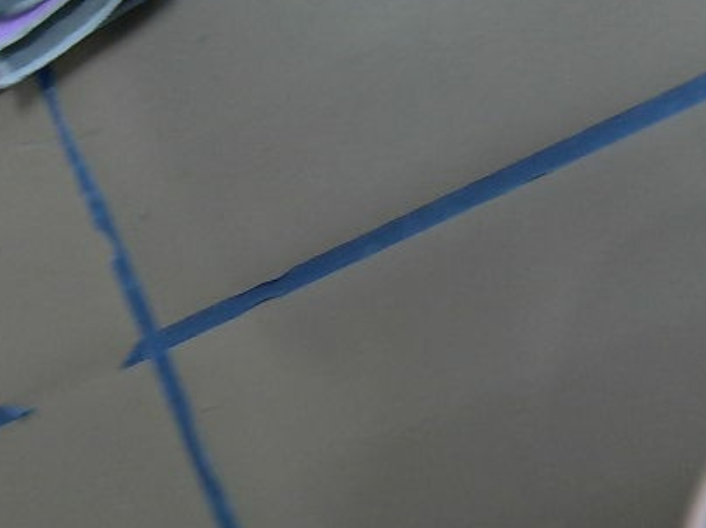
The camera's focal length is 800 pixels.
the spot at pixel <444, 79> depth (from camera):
13.9 inches
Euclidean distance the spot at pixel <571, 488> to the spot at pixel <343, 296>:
4.9 inches
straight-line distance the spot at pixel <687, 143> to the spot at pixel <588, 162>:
1.5 inches
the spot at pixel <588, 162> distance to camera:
13.4 inches
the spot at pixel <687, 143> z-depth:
13.1 inches
